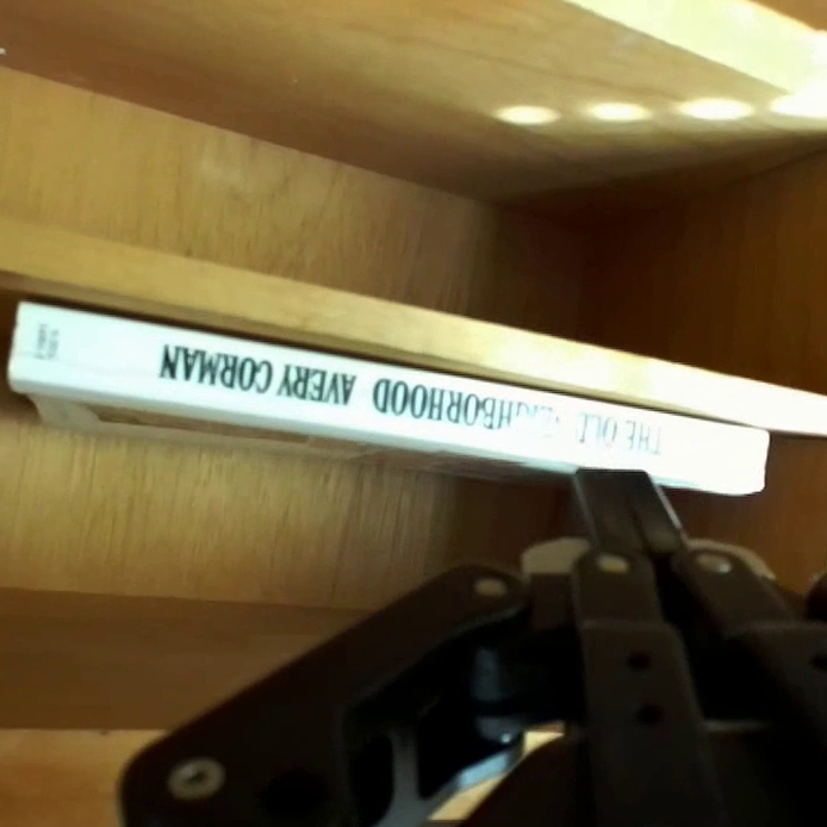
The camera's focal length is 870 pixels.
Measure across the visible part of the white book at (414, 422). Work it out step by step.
True span ≈ 17.9 cm
Endpoints: (10, 359), (762, 477)
Span in the image = sqrt((762 - 10)^2 + (477 - 359)^2) = 761 px
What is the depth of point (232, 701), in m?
0.097
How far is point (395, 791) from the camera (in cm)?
10.5
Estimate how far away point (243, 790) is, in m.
0.084
